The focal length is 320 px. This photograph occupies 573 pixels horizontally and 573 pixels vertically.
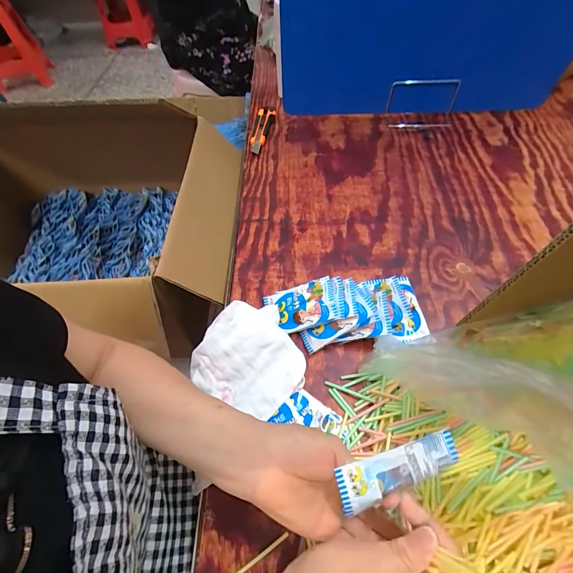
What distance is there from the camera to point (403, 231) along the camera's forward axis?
1.794ft

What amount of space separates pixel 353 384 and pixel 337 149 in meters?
0.51

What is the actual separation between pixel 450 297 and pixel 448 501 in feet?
0.88

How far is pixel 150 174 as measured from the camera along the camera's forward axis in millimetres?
763

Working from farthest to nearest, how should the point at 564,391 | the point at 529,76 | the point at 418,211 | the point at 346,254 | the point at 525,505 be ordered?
the point at 529,76
the point at 418,211
the point at 346,254
the point at 525,505
the point at 564,391

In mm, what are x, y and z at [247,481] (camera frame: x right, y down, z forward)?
(-30, 152, 248)

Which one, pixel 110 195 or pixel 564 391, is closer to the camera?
pixel 564 391

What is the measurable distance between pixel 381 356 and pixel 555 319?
0.19 meters

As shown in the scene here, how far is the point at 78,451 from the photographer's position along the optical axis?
20.9 centimetres

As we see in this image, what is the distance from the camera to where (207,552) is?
314mm

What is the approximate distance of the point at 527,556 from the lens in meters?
0.28

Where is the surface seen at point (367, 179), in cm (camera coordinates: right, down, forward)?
(16.0, -21.2, 63.1)

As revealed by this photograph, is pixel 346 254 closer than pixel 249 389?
No

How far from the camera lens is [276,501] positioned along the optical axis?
0.24m

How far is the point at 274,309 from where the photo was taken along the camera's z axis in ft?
1.45

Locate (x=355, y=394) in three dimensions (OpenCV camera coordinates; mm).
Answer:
(85, 133, 392)

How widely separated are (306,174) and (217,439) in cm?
52.5

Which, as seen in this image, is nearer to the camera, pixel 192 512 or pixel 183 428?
pixel 183 428

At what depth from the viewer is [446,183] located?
0.62 metres

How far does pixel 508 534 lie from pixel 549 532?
0.105 feet

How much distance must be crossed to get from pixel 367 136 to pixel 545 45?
342mm

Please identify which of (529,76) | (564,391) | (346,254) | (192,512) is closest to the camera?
(564,391)

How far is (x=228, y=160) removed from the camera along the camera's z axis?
67.0cm
